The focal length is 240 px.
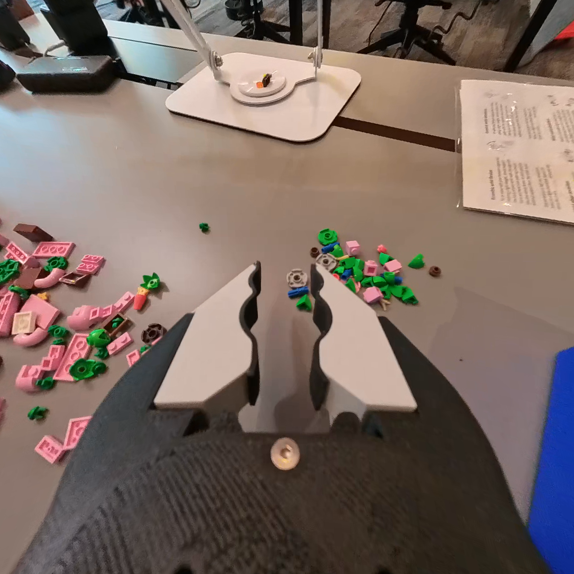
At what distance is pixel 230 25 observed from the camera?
7.454 ft

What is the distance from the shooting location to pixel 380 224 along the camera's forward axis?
0.680 feet

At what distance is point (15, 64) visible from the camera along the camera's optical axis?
42.1 cm

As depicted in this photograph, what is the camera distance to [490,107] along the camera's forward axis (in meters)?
0.267

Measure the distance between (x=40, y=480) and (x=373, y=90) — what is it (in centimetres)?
47.1

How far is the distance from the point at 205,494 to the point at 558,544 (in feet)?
0.506

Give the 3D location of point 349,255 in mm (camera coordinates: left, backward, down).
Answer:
(-50, -191, -25)

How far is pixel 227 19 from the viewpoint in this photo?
232.4 cm

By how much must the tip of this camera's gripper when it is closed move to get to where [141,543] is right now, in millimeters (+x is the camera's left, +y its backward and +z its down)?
(23, 114, 56)

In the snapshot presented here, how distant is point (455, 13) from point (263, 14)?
1.670m

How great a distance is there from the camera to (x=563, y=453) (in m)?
0.115

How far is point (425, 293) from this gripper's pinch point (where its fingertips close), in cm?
10.6

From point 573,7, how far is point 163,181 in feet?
6.800

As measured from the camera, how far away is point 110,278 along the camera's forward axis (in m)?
0.202

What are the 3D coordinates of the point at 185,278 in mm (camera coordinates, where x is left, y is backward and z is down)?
(83, -197, -7)

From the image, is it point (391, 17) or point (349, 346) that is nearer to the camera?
point (349, 346)

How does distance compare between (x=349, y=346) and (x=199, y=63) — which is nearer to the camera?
(x=349, y=346)

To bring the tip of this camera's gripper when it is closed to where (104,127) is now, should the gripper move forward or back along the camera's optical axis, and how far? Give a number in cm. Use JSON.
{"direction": "forward", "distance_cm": 15.6}

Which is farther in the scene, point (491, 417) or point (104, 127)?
point (104, 127)

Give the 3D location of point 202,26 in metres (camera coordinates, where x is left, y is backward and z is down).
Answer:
(0.796, -2.261, -2.444)

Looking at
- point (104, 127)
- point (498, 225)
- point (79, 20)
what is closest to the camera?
point (498, 225)

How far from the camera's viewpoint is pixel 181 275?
19.8cm

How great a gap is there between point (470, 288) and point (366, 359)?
14.9cm

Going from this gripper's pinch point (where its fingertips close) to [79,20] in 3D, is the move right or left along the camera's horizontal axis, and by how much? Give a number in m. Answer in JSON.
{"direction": "left", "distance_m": 0.348}

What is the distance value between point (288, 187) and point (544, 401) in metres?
0.242

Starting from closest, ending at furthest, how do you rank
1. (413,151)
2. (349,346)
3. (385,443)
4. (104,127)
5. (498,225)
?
(385,443), (349,346), (498,225), (413,151), (104,127)

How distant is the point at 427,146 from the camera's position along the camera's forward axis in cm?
24.9
